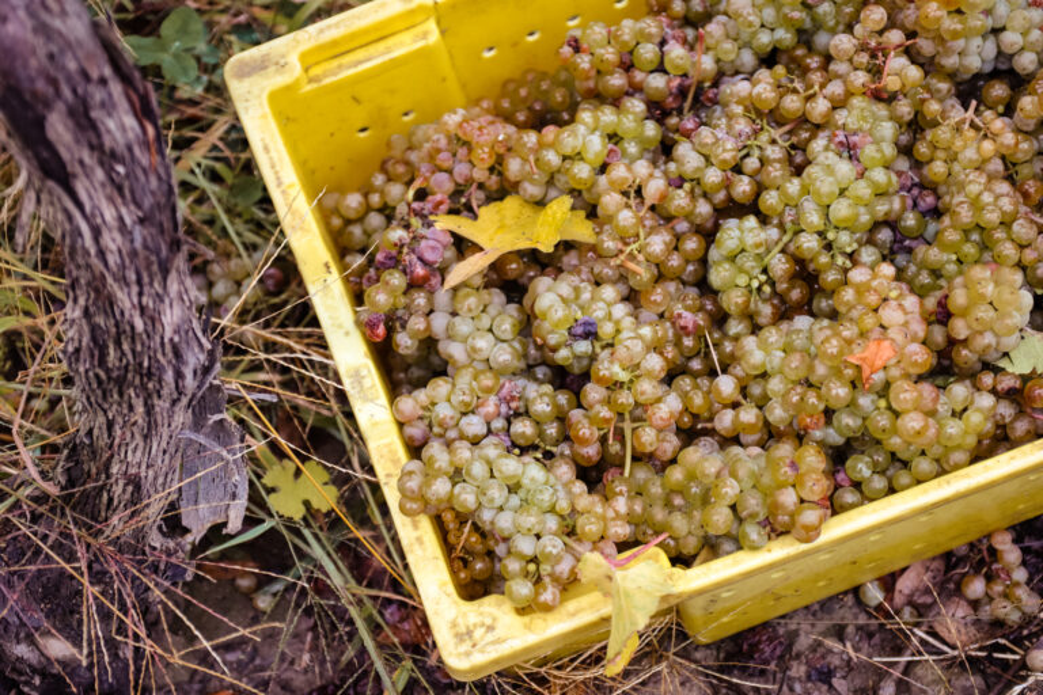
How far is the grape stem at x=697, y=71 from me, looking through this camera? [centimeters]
72 centimeters.
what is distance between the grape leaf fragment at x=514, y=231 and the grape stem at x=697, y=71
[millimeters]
134 millimeters.
